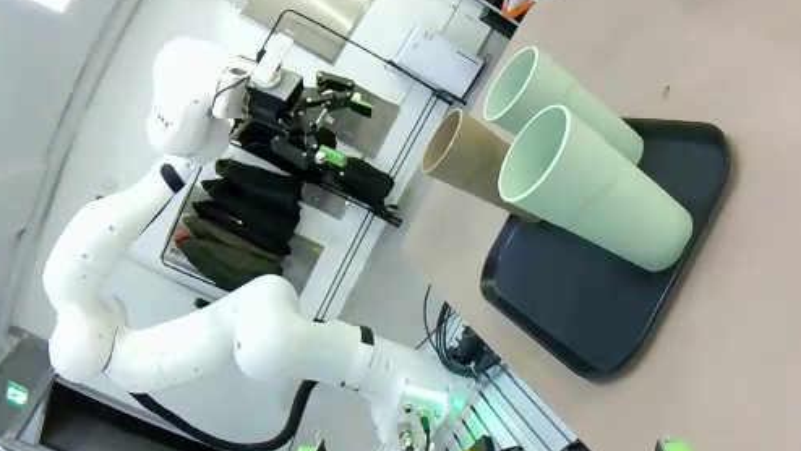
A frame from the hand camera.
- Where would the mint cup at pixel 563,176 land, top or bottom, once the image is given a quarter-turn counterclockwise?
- Top.
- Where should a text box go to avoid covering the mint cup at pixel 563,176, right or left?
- Left.
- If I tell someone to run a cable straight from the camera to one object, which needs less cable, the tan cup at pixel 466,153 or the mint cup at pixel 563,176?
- The mint cup.
